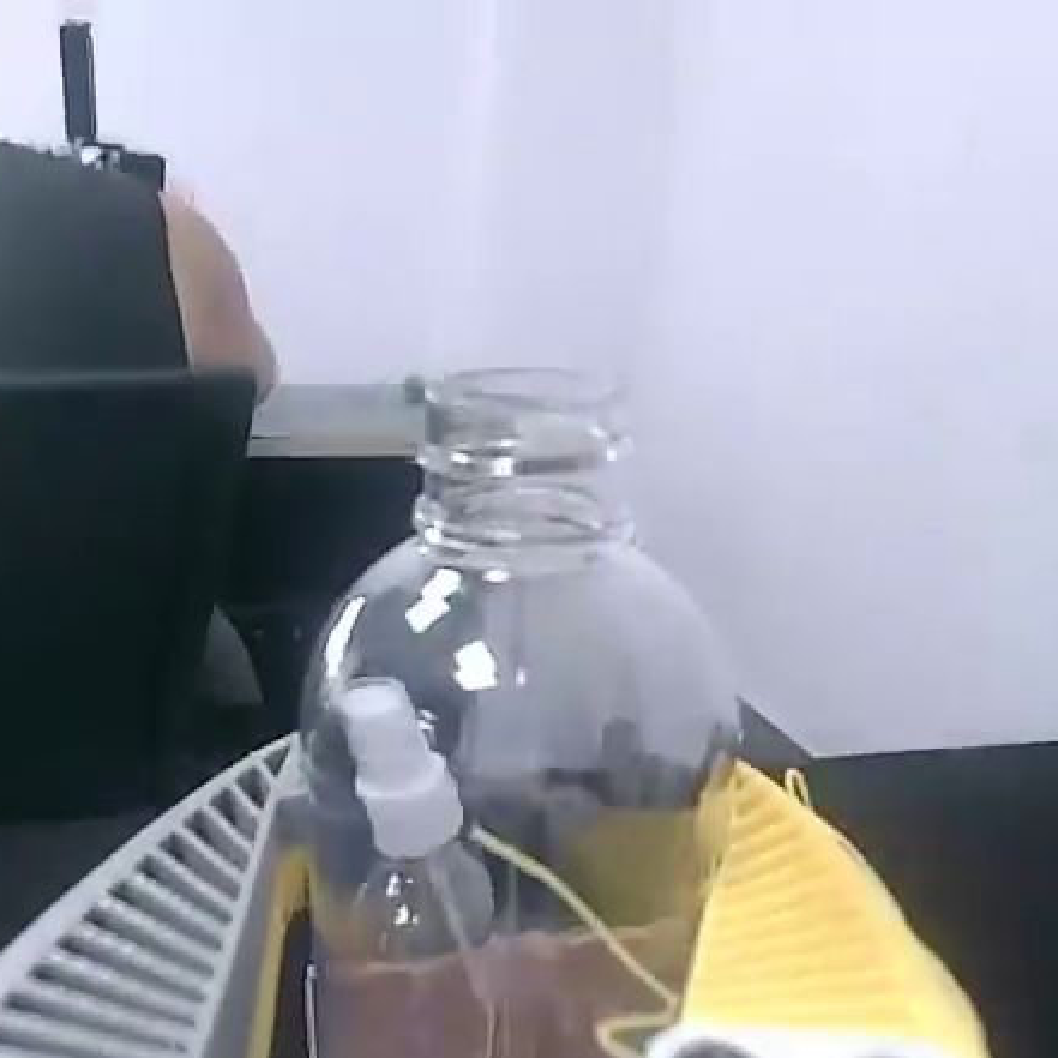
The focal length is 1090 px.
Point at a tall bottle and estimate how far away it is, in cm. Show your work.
Location: (521, 706)
Edge pixels: (305, 760), (730, 760)
Span in the image = 730 - 305 = 425 px
True span ~ 4.3 cm
Depth = focal length * true span / span in the image = 1090 * 4.3 / 425 = 11.0 cm
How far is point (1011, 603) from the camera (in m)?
0.976
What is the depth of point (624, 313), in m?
1.688
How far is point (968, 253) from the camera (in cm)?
100.8
